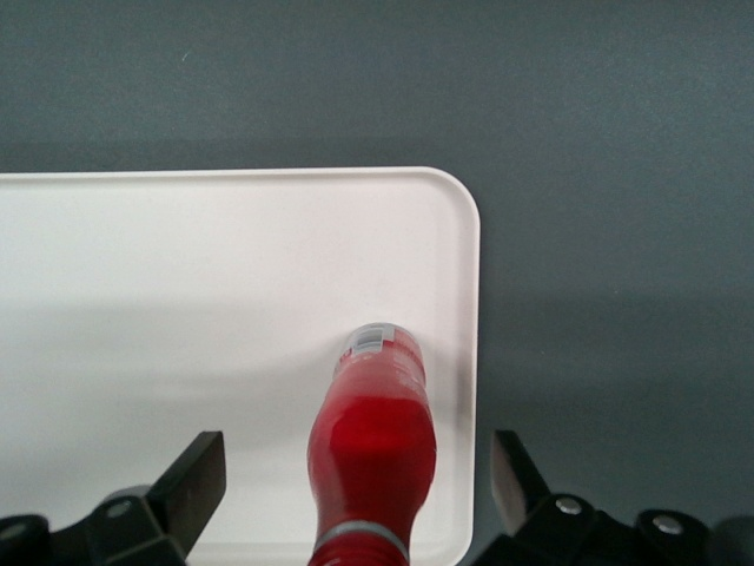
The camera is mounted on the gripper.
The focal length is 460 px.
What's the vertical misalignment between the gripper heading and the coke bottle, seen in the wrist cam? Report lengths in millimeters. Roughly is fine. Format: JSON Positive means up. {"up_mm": 8}
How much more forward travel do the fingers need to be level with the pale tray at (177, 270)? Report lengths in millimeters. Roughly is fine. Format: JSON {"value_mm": 131}
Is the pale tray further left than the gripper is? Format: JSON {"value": true}
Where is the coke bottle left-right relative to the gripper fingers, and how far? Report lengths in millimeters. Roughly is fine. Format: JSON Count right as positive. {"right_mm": 7}
